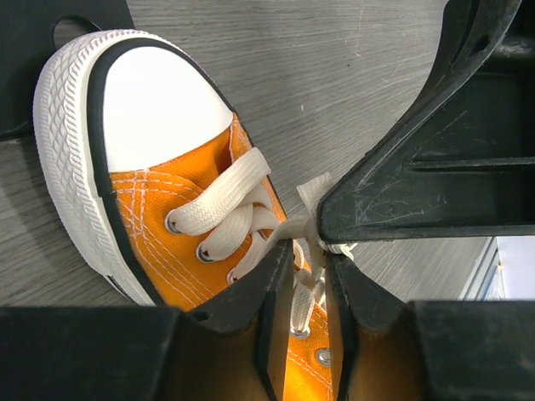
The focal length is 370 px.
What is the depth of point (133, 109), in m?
0.12
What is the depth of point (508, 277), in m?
0.67
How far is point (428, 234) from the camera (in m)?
0.12
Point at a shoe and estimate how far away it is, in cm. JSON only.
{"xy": [169, 209], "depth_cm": 12.6}
